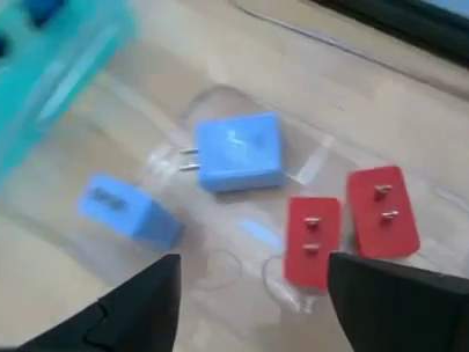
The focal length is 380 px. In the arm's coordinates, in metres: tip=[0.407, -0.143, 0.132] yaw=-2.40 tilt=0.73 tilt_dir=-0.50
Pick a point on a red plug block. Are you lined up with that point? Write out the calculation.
Red plug block: pixel (314, 212)
Going straight down, the gripper lands at: (303, 302)
Gap right in the picture: about 0.014 m
Gap up in the picture: about 0.042 m
Picture right, in the arm's axes = (cos(yaw), sin(yaw)) = (cos(-2.40), sin(-2.40)) = (-0.737, -0.675)
Picture up, in the arm's axes = (-sin(yaw), cos(yaw)) = (0.675, -0.737)
Move = gap right * picture right + gap up * picture up = 0.014 * (-0.737, -0.675) + 0.042 * (0.675, -0.737) = (0.018, -0.040) m
New position = tip + move = (0.407, -0.143) + (0.018, -0.040) = (0.425, -0.183) m
Distance to move = sqrt(0.018^2 + (-0.040)^2) = 0.044 m
Lined up (within 0.02 m)? 0.044 >= 0.02, so no
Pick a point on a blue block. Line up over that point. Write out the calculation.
Blue block: pixel (116, 204)
Going straight down, the gripper lands at: (303, 302)
Gap right in the picture: about -0.101 m
Gap up in the picture: about 0.056 m
Picture right, in the arm's axes = (cos(yaw), sin(yaw)) = (cos(-2.40), sin(-2.40)) = (-0.737, -0.675)
Picture up, in the arm's axes = (-sin(yaw), cos(yaw)) = (0.675, -0.737)
Move = gap right * picture right + gap up * picture up = -0.101 * (-0.737, -0.675) + 0.056 * (0.675, -0.737) = (0.112, 0.027) m
New position = tip + move = (0.407, -0.143) + (0.112, 0.027) = (0.519, -0.116) m
Distance to move = sqrt(0.112^2 + 0.027^2) = 0.115 m
Lined up before moving (within 0.02 m)? 0.115 >= 0.02, so no
